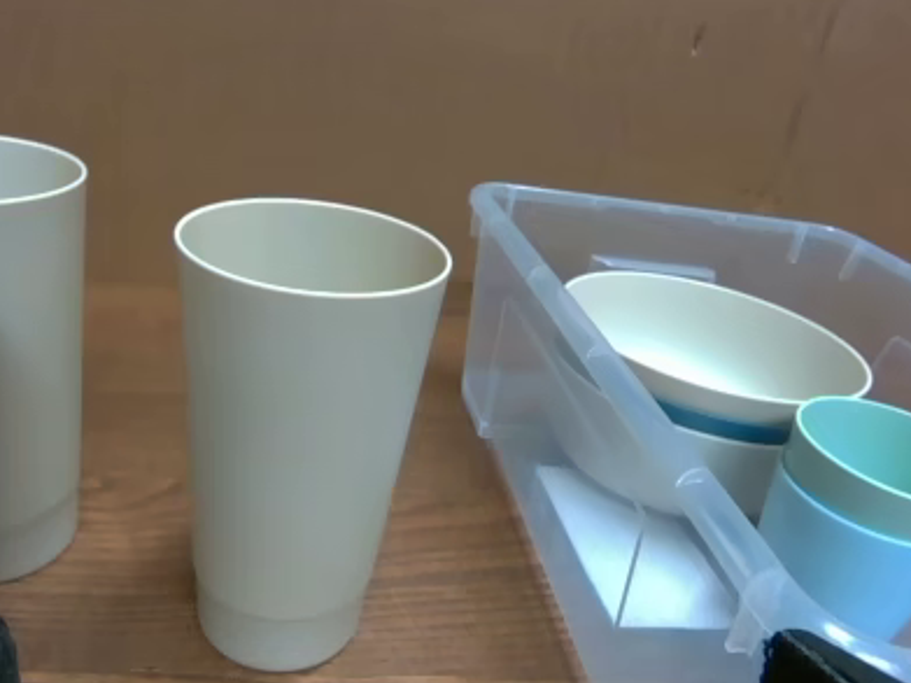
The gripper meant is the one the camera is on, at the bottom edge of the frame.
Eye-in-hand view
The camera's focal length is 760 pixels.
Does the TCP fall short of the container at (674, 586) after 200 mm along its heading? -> Nope
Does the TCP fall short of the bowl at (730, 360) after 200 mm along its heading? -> Yep
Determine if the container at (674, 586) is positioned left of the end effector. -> Nope
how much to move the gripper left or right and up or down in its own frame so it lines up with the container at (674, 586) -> 91 mm right and 93 mm down
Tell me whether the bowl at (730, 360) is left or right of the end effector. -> right
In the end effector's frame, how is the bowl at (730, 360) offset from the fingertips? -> 215 mm right, 125 mm down and 372 mm forward
